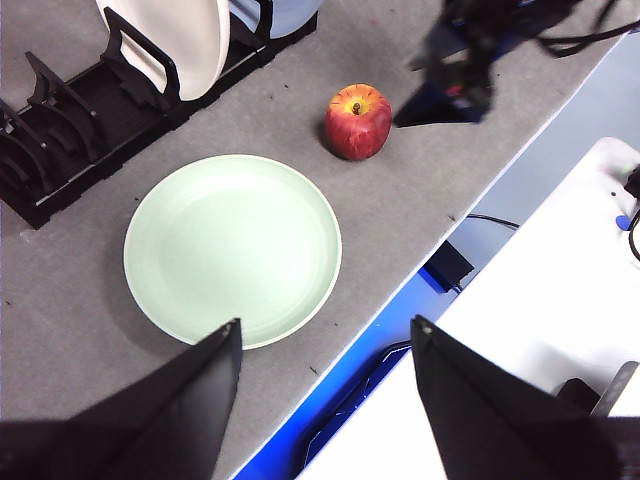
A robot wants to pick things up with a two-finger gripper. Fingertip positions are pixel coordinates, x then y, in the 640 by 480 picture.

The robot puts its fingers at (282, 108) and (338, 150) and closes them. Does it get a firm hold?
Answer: No

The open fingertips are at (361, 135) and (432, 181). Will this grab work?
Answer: No

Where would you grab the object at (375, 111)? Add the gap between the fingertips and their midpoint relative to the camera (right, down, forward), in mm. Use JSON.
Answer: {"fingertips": [[315, 116], [397, 137]], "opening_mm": 90, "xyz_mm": [31, -121, 484]}

